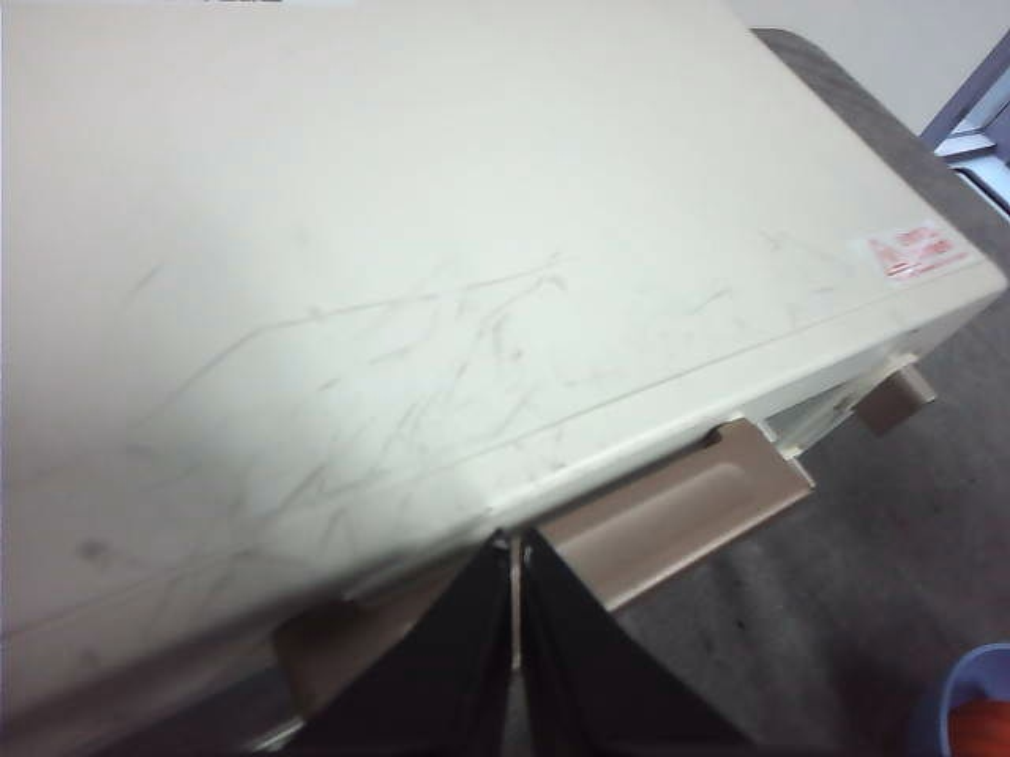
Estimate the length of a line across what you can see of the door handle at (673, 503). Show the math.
True size ≈ 2.3 cm
Opposite edges: (654, 471), (704, 555)
Size in the image = √((704 − 654)² + (555 − 471)²) = 98 px
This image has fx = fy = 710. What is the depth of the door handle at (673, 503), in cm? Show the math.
Depth = focal length × true size ÷ size in the image = 710 × 2.3 ÷ 98 = 16.7 cm
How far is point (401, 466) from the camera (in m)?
0.146
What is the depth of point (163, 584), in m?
0.121
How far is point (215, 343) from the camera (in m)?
0.150
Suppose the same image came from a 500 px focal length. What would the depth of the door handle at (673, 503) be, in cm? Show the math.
Depth = focal length × true size ÷ size in the image = 500 × 2.3 ÷ 98 = 11.7 cm
